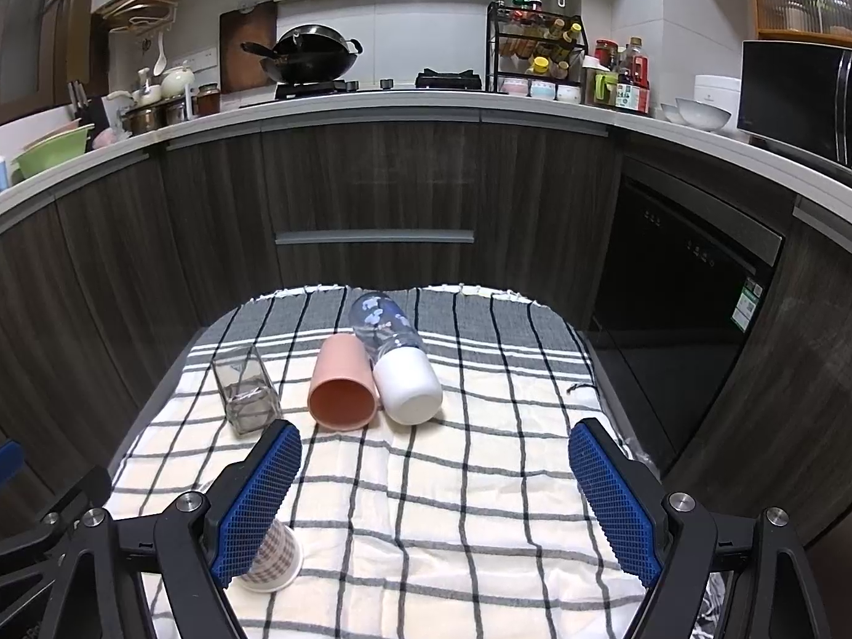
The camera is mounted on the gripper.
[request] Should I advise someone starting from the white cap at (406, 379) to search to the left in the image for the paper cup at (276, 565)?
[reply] yes
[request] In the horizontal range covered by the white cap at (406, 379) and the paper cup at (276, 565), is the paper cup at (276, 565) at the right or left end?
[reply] left
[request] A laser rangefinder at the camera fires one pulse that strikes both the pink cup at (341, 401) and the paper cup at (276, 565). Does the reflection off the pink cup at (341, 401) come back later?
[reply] yes
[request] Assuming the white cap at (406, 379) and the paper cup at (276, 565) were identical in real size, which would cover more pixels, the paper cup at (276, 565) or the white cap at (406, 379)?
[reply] the paper cup
